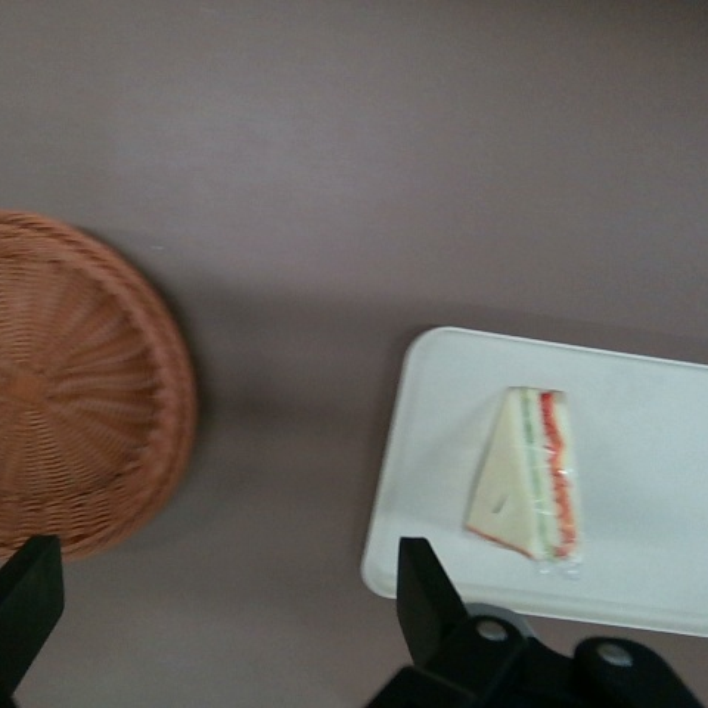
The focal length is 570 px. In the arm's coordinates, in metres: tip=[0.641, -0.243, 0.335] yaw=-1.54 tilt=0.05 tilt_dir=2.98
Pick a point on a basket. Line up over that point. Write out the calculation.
Basket: pixel (8, 381)
Where the gripper would land: (263, 339)
Error right in the picture ≈ -0.220 m
Error up in the picture ≈ -0.031 m
Picture right, in the arm's axes = (cos(yaw), sin(yaw)) = (cos(-1.54), sin(-1.54)) = (0.031, -1.000)
Picture up, in the arm's axes = (-sin(yaw), cos(yaw)) = (1.000, 0.031)
Move = error right · picture right + error up · picture up = -0.220 · (0.031, -1.000) + (-0.031) · (1.000, 0.031) = (-0.038, 0.219) m
Goal = tip + move = (0.641, -0.243) + (-0.038, 0.219) = (0.603, -0.024) m
Distance to move = √((-0.038)² + 0.219²) = 0.222 m
Lined up before moving (within 0.02 m)? 0.222 ≥ 0.02, so no
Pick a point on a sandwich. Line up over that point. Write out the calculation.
Sandwich: pixel (528, 477)
Where the gripper would land: (263, 339)
Error right in the picture ≈ 0.214 m
Error up in the picture ≈ -0.107 m
Picture right, in the arm's axes = (cos(yaw), sin(yaw)) = (cos(-1.54), sin(-1.54)) = (0.031, -1.000)
Picture up, in the arm's axes = (-sin(yaw), cos(yaw)) = (1.000, 0.031)
Move = error right · picture right + error up · picture up = 0.214 · (0.031, -1.000) + (-0.107) · (1.000, 0.031) = (-0.100, -0.217) m
Goal = tip + move = (0.641, -0.243) + (-0.100, -0.217) = (0.541, -0.460) m
Distance to move = √((-0.100)² + (-0.217)²) = 0.239 m
Lined up before moving (within 0.02 m)? 0.239 ≥ 0.02, so no
